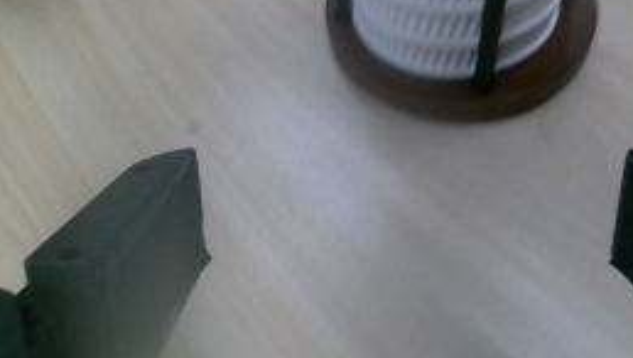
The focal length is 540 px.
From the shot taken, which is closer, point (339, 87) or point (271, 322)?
point (271, 322)

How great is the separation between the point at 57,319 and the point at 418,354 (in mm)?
112

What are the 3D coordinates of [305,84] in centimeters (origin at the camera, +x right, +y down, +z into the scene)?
(-0.4, -3.8, 21.1)

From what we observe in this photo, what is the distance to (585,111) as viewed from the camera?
18.5cm

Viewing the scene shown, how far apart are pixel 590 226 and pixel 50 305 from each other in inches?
6.06

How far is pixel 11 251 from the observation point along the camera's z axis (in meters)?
0.20

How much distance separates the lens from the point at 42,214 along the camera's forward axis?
20.1cm

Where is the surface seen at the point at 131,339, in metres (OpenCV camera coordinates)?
(-0.024, 0.021, 0.073)

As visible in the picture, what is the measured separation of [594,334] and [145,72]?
194 mm

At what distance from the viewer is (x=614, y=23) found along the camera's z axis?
202 mm

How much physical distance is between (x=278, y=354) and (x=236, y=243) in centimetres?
3.9

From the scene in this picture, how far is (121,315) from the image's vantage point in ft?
0.23

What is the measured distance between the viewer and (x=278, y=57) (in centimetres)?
22.1

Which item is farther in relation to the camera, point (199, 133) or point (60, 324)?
point (199, 133)

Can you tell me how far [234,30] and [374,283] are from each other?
129mm

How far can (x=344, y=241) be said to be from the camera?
0.18 m

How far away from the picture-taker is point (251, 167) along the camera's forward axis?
196 mm

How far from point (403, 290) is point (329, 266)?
0.03 m

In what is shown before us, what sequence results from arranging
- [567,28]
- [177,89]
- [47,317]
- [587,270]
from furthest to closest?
[177,89], [567,28], [587,270], [47,317]

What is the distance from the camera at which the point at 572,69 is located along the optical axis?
18.3 centimetres

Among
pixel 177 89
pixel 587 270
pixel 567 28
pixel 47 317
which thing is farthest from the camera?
pixel 177 89

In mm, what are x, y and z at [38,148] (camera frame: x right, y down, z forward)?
(-108, -12, 217)

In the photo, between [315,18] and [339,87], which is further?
[315,18]
